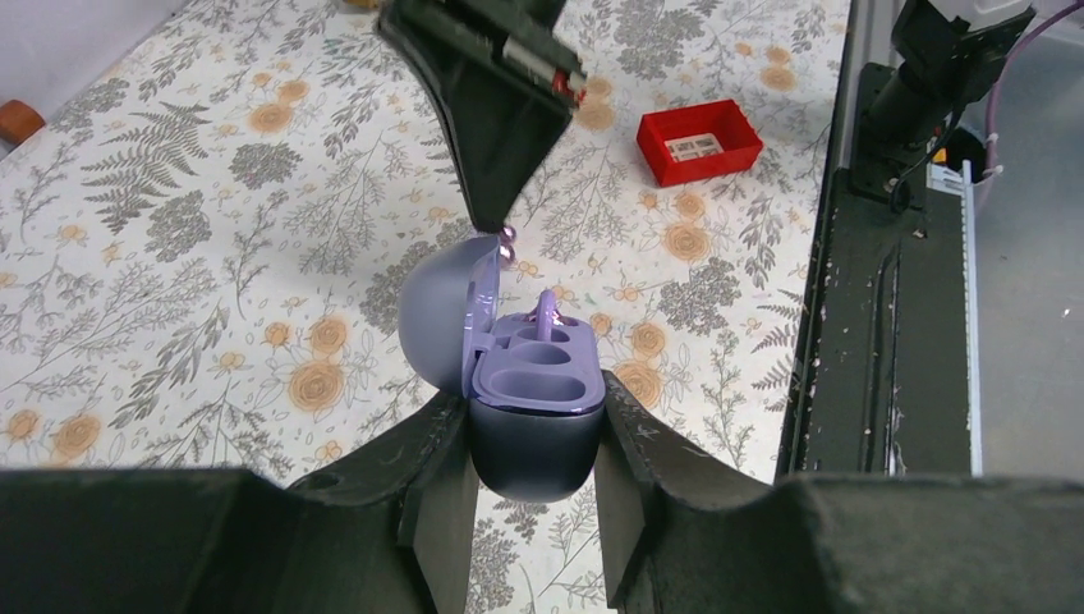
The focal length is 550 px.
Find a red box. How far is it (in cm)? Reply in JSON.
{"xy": [698, 141], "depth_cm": 54.5}
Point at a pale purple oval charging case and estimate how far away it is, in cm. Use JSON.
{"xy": [528, 377], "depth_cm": 11.0}
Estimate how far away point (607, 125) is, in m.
0.550
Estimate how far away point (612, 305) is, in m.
0.451
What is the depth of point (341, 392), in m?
0.403
